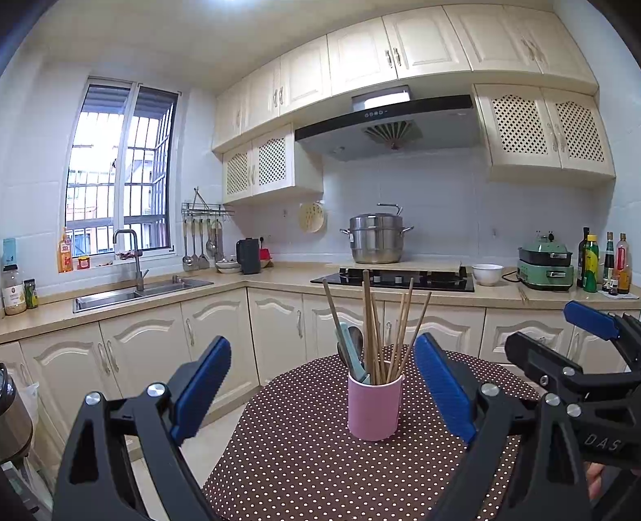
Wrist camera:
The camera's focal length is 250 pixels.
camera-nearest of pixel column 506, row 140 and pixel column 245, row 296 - pixel column 506, row 140
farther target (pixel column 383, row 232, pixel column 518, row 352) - pixel column 383, row 232
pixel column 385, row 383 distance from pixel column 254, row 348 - 124.7 centimetres
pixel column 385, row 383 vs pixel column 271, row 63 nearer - pixel column 385, row 383
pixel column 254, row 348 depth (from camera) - 142.4 centimetres
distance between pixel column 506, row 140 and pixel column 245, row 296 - 157.3 centimetres
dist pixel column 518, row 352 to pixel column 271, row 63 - 195.2 centimetres
